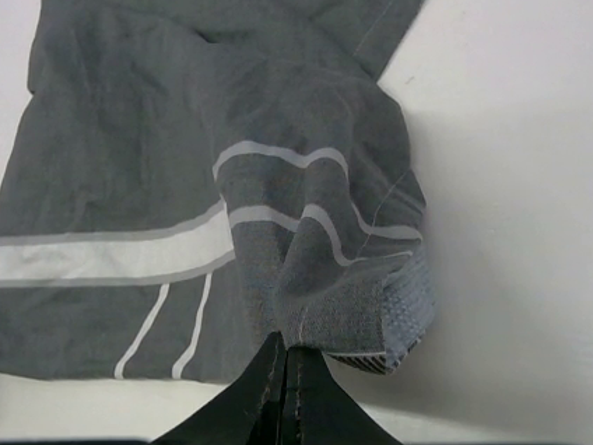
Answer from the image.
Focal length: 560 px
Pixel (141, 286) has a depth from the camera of 14 inches.
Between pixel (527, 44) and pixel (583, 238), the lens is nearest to pixel (583, 238).
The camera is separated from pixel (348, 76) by 12 inches.
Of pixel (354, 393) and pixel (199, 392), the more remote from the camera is pixel (199, 392).
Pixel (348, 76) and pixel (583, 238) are 6 inches apart.
